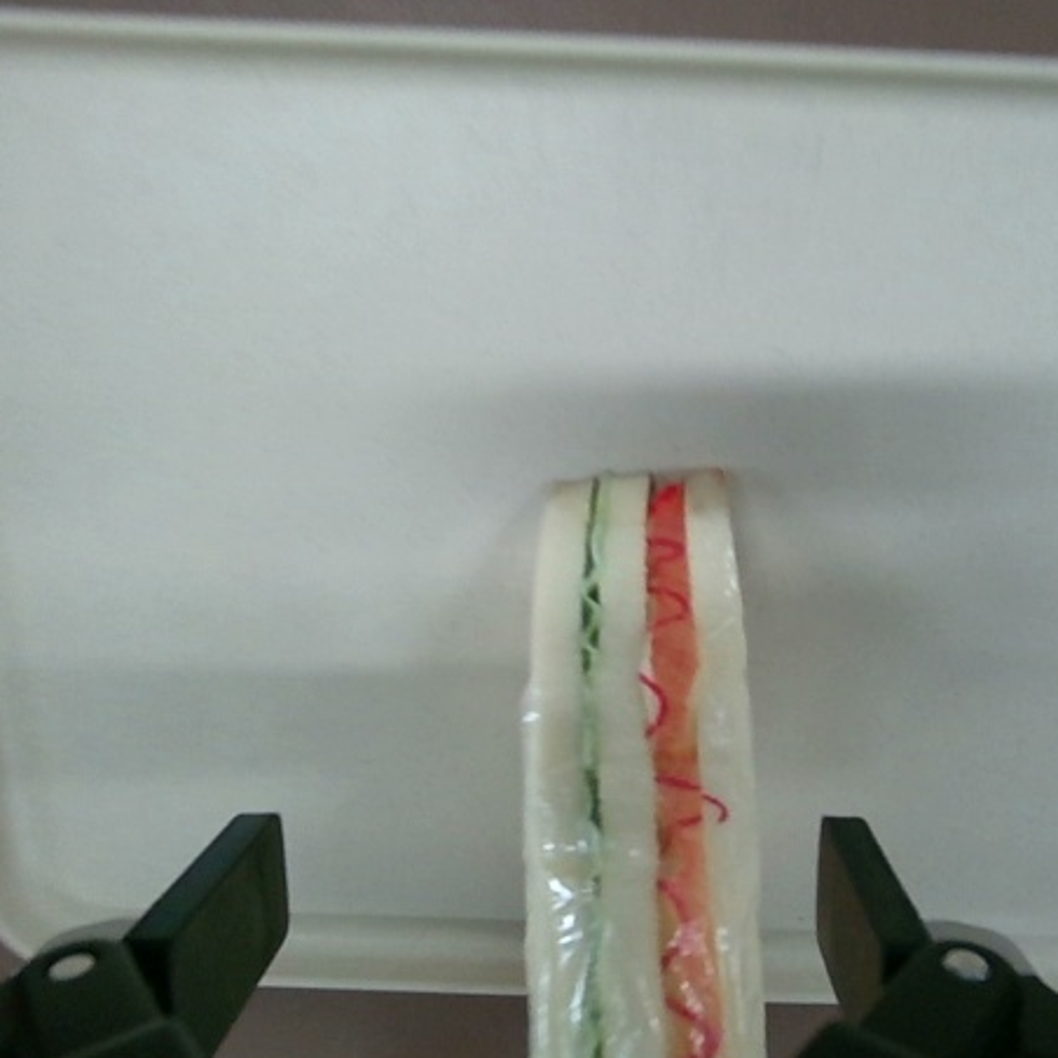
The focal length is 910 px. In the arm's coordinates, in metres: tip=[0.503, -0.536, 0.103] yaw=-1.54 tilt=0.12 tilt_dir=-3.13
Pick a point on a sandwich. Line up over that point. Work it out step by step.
Sandwich: pixel (644, 785)
Where the gripper would land: (571, 724)
Offset right in the image ≈ 0.017 m
Offset up in the image ≈ -0.011 m
Image right, in the arm's axes = (cos(yaw), sin(yaw)) = (cos(-1.54), sin(-1.54)) = (0.031, -1.000)
Image up, in the arm's axes = (-sin(yaw), cos(yaw)) = (1.000, 0.031)
Move = offset right × image right + offset up × image up = 0.017 × (0.031, -1.000) + (-0.011) × (1.000, 0.031) = (-0.010, -0.017) m
Goal = tip + move = (0.503, -0.536) + (-0.010, -0.017) = (0.493, -0.553) m
Length of the move = √((-0.010)² + (-0.017)²) = 0.01972 m
Lined up before moving (within 0.02 m)? 0.01972 < 0.02, so yes
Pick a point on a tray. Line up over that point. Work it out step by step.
Tray: pixel (225, 314)
Where the gripper would land: (571, 724)
Offset right in the image ≈ -0.087 m
Offset up in the image ≈ 0.087 m
Image right, in the arm's axes = (cos(yaw), sin(yaw)) = (cos(-1.54), sin(-1.54)) = (0.031, -1.000)
Image up, in the arm's axes = (-sin(yaw), cos(yaw)) = (1.000, 0.031)
Move = offset right × image right + offset up × image up = -0.087 × (0.031, -1.000) + 0.087 × (1.000, 0.031) = (0.084, 0.090) m
Goal = tip + move = (0.503, -0.536) + (0.084, 0.090) = (0.587, -0.446) m
Length of the move = √(0.084² + 0.090²) = 0.123 m
Lined up before moving (within 0.02 m)? 0.123 ≥ 0.02, so no
